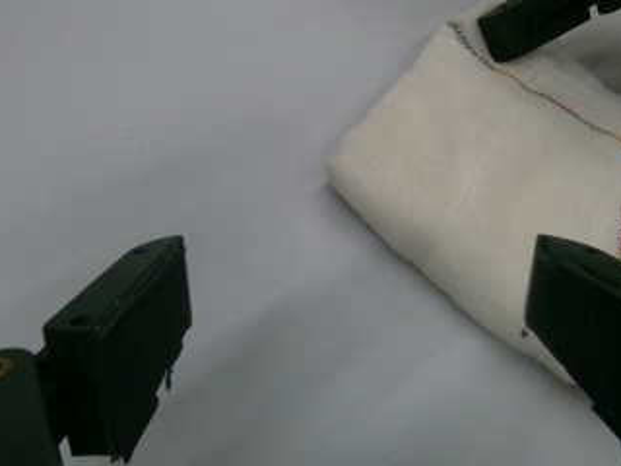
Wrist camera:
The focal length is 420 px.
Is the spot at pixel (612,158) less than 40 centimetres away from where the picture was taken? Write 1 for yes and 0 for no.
1
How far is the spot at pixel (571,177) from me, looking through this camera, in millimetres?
171 millimetres.
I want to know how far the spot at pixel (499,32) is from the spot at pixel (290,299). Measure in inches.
6.0 inches.
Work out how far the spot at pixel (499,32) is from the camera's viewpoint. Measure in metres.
0.187 metres.
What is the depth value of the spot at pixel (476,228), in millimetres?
150 millimetres.
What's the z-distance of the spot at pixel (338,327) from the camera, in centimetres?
13.8 centimetres.
